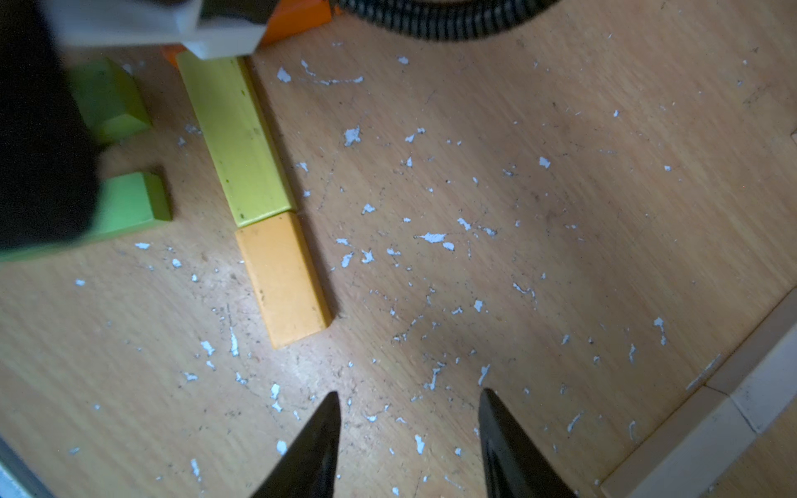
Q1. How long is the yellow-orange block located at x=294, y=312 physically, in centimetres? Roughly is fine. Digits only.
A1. 6

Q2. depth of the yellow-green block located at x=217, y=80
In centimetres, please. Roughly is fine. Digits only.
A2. 14

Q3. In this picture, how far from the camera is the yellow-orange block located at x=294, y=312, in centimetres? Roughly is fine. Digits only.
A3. 14

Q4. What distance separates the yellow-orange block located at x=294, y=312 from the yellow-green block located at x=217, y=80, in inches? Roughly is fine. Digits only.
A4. 5

